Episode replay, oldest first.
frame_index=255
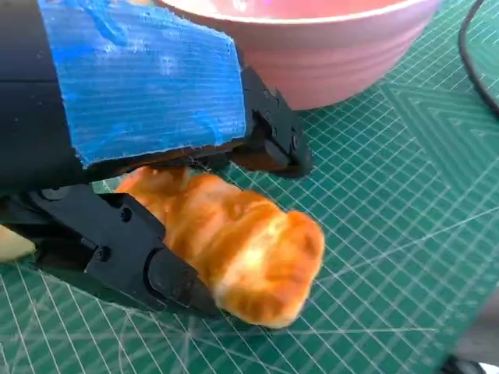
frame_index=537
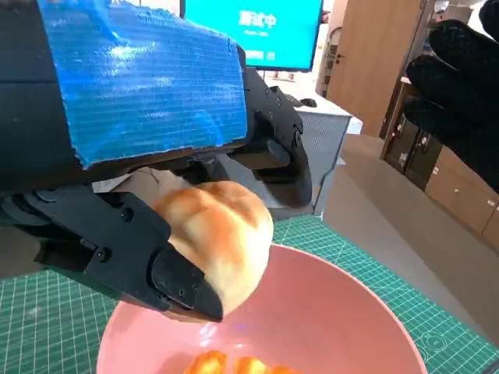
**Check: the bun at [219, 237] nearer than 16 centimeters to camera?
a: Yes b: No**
a

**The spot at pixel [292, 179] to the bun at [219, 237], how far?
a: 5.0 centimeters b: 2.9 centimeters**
a

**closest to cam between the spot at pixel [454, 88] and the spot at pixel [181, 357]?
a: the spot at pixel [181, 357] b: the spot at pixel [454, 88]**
b

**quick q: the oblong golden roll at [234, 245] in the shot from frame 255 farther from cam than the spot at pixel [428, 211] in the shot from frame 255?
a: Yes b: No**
b

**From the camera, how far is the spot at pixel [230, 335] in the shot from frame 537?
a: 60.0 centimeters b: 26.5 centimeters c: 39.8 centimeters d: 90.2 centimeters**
b

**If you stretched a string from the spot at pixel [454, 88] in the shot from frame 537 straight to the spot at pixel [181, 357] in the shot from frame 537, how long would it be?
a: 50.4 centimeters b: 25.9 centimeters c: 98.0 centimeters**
b

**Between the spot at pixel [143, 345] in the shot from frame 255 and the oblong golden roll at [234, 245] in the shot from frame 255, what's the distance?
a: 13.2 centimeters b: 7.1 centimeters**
b

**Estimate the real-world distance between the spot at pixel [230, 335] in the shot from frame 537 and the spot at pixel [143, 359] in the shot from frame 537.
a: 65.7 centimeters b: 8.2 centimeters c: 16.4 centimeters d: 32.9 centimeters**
b

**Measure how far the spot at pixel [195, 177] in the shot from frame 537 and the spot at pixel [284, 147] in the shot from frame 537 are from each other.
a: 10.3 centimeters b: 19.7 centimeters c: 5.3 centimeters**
c

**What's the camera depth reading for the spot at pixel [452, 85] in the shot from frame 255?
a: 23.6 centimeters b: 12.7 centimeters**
a

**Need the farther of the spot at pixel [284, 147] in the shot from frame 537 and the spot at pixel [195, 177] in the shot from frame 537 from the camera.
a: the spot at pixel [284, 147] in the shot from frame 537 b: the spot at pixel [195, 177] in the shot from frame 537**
b

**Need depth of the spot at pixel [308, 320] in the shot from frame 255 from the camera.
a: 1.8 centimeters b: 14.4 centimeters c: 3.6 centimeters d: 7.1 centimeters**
b

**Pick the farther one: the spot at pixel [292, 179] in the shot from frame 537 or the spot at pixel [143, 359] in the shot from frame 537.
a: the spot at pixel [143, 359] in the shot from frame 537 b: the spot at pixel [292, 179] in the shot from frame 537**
a

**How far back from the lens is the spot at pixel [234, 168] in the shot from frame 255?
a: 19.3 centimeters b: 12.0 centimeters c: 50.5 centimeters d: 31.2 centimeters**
a

